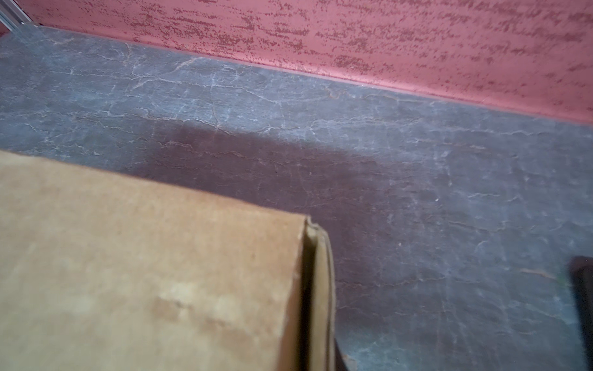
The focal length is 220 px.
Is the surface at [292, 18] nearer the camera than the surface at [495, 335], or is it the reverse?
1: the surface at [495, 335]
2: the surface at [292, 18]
1

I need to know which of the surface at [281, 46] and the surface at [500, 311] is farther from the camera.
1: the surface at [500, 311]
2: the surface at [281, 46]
2

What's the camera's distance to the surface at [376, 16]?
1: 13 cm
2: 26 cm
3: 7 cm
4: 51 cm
2

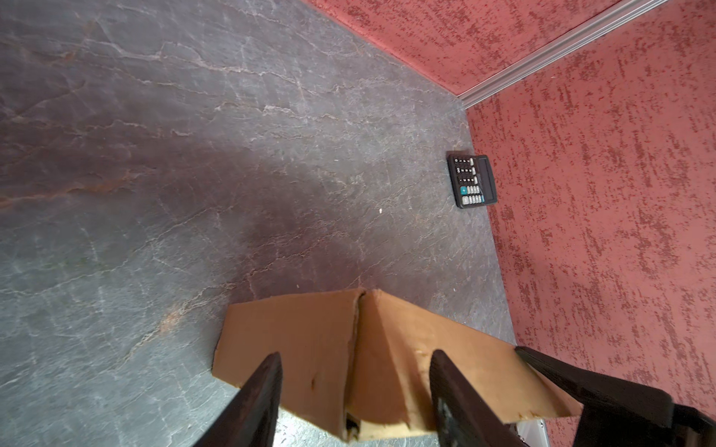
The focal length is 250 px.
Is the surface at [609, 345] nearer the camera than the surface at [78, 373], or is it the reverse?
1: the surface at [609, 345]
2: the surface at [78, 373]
2

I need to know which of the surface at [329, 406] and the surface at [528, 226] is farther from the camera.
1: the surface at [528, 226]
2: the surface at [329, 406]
1

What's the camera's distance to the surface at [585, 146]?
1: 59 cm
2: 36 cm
1

